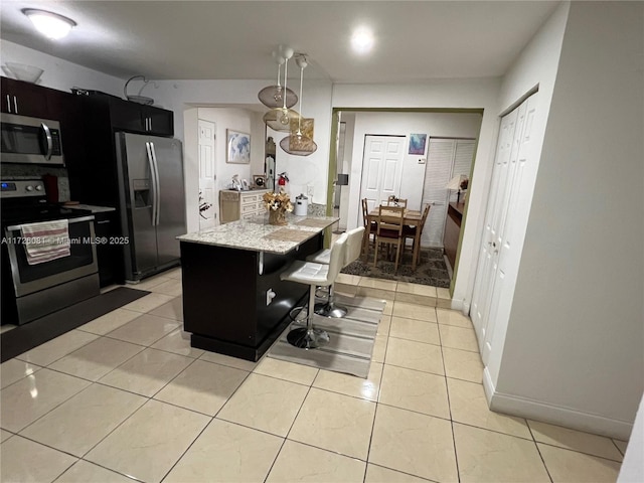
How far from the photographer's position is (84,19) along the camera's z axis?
7.48 ft

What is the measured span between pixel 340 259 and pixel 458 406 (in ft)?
4.05

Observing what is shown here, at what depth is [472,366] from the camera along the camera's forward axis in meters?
2.48

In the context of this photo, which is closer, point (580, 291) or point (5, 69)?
point (580, 291)

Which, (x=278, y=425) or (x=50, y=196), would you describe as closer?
(x=278, y=425)

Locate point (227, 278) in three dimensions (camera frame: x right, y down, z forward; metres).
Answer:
(-0.68, 0.26, 2.28)

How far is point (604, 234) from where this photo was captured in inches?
65.9

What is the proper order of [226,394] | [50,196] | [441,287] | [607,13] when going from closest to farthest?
[607,13], [226,394], [50,196], [441,287]

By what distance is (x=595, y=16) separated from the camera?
5.01ft

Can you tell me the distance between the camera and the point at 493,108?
3.11 metres

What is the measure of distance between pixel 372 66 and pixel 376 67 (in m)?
0.05

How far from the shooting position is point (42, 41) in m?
2.81

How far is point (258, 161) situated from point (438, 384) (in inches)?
243

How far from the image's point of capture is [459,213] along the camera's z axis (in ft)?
14.6

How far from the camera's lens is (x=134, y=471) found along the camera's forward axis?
4.87 feet

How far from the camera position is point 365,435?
1767 mm

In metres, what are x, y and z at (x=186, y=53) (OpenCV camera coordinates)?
(-1.24, -1.72, 2.90)

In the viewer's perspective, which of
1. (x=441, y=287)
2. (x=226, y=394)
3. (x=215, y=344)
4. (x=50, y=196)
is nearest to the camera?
(x=226, y=394)

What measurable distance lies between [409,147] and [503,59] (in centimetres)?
329

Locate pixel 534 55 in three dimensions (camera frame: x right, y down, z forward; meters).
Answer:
(1.37, -1.19, 2.04)

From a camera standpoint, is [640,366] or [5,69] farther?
[5,69]

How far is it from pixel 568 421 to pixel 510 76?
2572mm

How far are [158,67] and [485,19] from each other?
10.4ft
